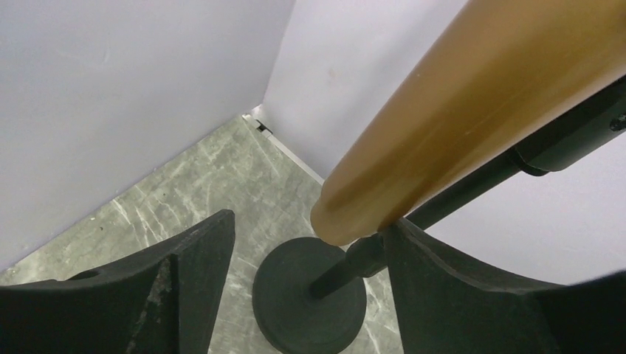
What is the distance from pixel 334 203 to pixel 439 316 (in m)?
0.068

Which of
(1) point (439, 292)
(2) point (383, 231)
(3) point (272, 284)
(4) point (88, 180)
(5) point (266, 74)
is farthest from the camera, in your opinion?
(5) point (266, 74)

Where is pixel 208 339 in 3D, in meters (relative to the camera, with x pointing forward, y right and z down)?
(0.117, -0.041, 0.061)

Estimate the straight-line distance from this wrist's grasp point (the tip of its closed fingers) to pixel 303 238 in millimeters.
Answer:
174

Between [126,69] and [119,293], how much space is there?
181 mm

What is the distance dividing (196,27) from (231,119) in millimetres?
154

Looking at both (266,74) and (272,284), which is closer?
(272,284)

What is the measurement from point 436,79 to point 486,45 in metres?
0.017

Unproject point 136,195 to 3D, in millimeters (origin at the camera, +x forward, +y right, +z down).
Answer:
(292, -167, 18)

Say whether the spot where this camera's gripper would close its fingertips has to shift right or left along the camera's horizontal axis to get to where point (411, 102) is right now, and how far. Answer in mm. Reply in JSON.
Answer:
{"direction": "right", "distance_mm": 35}

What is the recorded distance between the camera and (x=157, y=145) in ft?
0.944

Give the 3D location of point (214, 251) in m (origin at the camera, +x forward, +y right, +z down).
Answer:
(0.121, -0.039, 0.029)

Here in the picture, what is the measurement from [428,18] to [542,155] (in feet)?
0.585

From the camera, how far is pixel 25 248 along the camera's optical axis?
23.5 centimetres

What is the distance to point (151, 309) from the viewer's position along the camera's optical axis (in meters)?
0.078

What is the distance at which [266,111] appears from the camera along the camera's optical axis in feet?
1.367

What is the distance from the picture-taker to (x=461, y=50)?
0.081 meters

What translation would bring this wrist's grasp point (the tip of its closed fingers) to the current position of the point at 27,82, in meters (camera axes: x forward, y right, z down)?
(0.007, -0.138, -0.064)

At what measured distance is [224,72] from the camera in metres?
0.294

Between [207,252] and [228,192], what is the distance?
0.724 ft

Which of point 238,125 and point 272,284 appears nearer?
point 272,284

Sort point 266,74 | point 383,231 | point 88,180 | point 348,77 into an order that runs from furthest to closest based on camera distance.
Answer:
1. point 266,74
2. point 348,77
3. point 88,180
4. point 383,231

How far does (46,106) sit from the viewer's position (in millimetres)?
173

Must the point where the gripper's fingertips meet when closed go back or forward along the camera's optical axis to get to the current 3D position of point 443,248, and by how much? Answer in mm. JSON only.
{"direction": "back", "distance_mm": 55}

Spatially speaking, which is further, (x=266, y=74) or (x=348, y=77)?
(x=266, y=74)

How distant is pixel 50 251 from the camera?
0.247 m

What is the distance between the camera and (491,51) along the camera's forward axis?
73 mm
